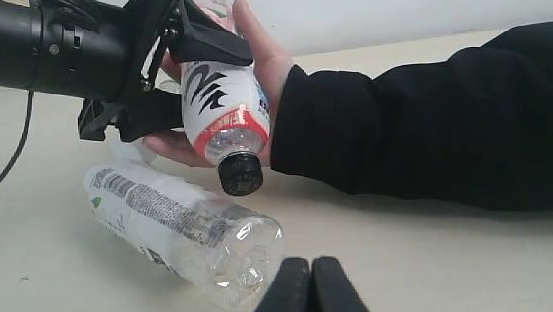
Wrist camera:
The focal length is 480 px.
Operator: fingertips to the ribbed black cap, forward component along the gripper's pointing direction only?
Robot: 16 cm
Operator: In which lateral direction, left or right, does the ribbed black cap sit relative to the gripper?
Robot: left
